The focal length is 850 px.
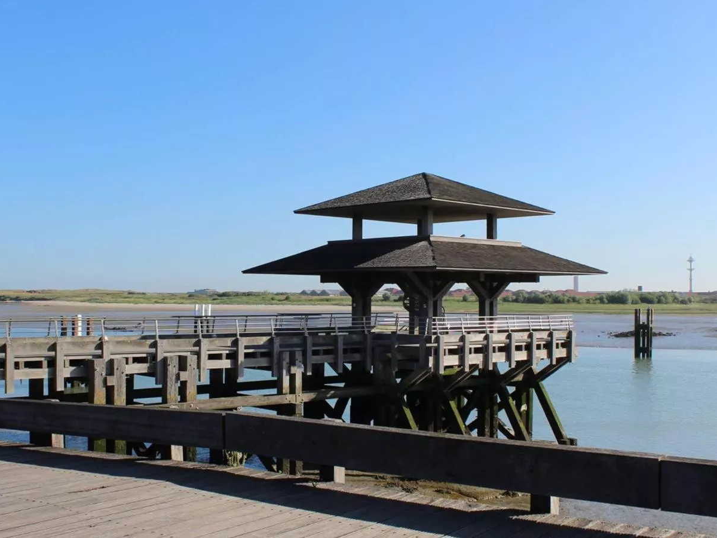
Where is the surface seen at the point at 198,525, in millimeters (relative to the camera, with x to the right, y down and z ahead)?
(-1352, 2166, 7134)

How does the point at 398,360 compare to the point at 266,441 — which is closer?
the point at 266,441

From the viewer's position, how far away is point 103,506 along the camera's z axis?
774 cm

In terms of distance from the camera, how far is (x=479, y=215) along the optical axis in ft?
102

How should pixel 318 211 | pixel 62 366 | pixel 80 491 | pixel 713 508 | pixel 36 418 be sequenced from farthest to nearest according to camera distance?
1. pixel 318 211
2. pixel 62 366
3. pixel 36 418
4. pixel 80 491
5. pixel 713 508

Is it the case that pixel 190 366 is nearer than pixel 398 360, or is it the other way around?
pixel 190 366

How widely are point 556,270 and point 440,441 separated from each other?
22.3 m

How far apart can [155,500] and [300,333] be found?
17.5 meters

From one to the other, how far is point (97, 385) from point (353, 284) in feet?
37.9

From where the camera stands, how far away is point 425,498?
8.23 m

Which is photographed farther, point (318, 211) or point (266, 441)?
point (318, 211)

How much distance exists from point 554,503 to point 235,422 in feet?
11.4

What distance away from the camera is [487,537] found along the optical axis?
22.8ft

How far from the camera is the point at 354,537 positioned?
22.5 ft

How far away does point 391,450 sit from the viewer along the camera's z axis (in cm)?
826

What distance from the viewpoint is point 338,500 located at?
8123 mm

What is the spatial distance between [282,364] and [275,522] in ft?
52.8

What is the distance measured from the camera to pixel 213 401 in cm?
2054

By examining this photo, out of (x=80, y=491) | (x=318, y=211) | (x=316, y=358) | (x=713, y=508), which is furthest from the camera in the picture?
(x=318, y=211)

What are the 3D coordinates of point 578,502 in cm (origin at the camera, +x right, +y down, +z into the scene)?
(605, 643, 2355)

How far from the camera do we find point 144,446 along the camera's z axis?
79.6 feet

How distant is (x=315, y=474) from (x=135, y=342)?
5591mm

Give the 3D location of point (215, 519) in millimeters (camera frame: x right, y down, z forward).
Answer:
(-1243, 2172, 7329)
